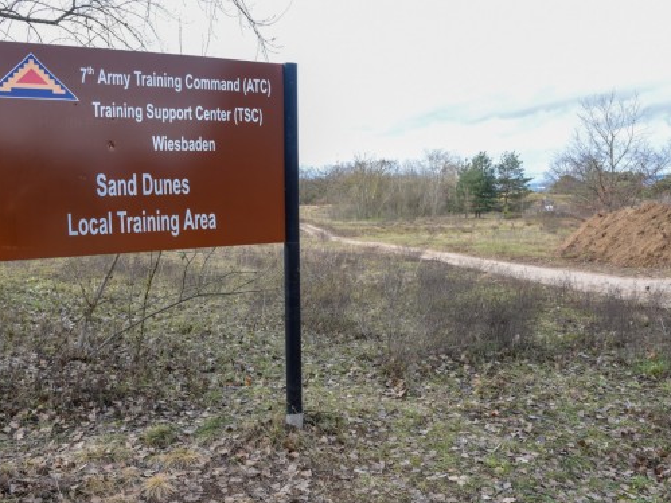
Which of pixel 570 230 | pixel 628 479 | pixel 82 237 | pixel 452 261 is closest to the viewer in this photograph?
pixel 82 237

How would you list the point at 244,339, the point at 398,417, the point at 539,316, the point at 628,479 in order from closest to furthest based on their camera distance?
the point at 628,479 → the point at 398,417 → the point at 244,339 → the point at 539,316

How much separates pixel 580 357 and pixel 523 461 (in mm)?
3532

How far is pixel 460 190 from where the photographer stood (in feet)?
161

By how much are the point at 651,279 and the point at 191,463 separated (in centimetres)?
1472

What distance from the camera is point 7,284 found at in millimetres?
10633

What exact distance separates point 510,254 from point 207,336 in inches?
585

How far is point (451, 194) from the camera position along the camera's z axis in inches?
1984

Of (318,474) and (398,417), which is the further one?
(398,417)

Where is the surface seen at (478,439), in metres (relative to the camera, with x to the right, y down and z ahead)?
(1.17, 1.54, 4.44)

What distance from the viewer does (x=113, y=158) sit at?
3336 millimetres

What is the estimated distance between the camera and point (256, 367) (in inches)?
252

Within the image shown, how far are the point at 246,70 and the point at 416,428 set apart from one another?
321cm

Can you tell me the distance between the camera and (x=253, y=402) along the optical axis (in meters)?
5.15

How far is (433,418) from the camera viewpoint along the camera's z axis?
486 centimetres

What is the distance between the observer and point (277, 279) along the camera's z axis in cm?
1083

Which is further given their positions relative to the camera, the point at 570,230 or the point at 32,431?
the point at 570,230

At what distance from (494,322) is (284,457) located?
484cm

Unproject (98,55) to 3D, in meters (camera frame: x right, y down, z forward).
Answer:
(-1.48, -1.22, 3.26)

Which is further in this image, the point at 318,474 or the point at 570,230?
the point at 570,230

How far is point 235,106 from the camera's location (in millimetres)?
3742

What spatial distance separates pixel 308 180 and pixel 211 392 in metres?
54.1

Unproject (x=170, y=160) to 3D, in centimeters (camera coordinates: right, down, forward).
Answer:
(-111, -61, 352)
